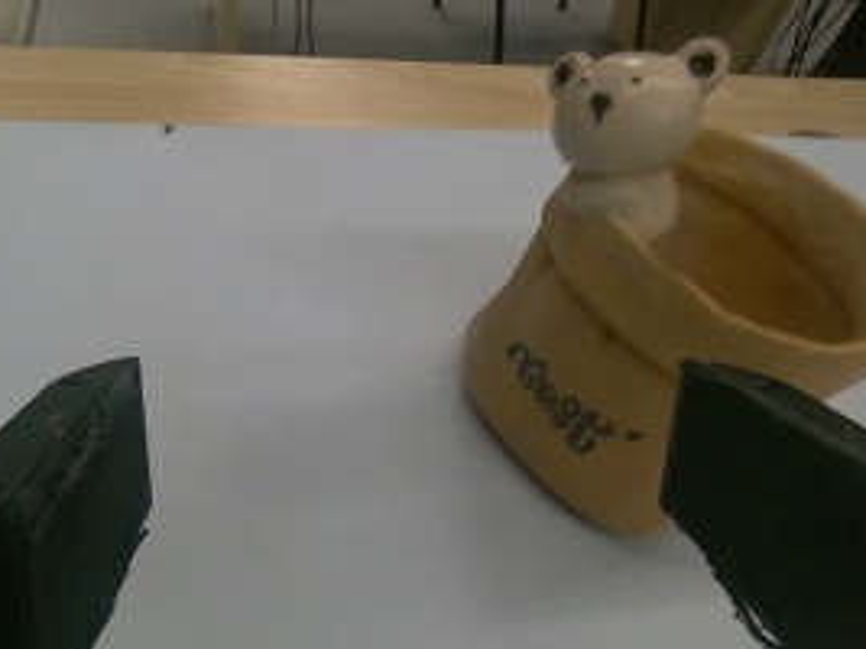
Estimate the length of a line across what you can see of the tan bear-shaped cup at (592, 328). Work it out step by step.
Physical span ≈ 9.7 cm
Endpoints: (489, 424), (780, 156)
Apparent span = sqrt((780 - 489)^2 + (424 - 156)^2) = 396 px
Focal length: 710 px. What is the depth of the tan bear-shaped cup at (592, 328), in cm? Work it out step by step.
Depth = focal length * physical span / apparent span = 710 * 9.7 / 396 = 17.4 cm
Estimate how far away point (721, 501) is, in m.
0.089
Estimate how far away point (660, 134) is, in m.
0.136
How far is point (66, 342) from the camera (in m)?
0.207
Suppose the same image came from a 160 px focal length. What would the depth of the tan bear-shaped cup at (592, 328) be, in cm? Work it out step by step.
Depth = focal length * physical span / apparent span = 160 * 9.7 / 396 = 3.9 cm
